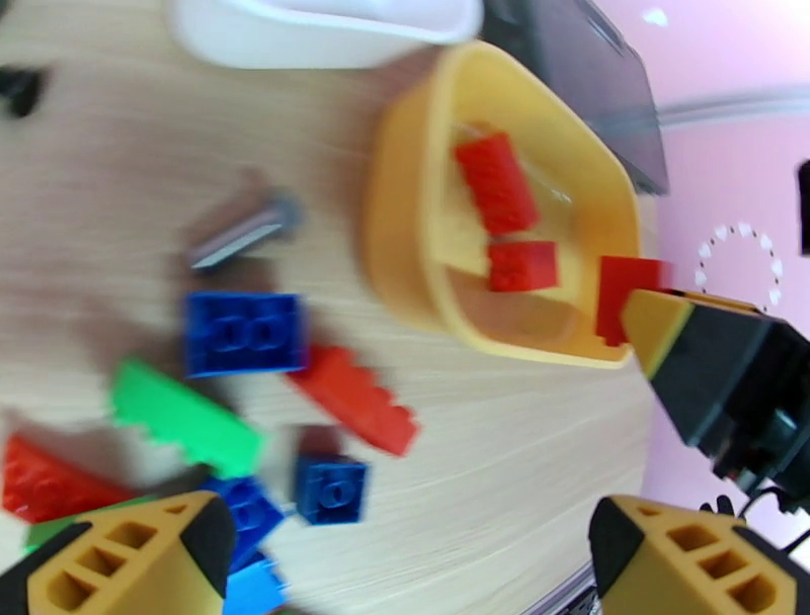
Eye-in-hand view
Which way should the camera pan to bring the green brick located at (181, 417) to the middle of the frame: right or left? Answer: left
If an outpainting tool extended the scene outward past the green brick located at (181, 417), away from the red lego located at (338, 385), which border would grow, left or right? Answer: left
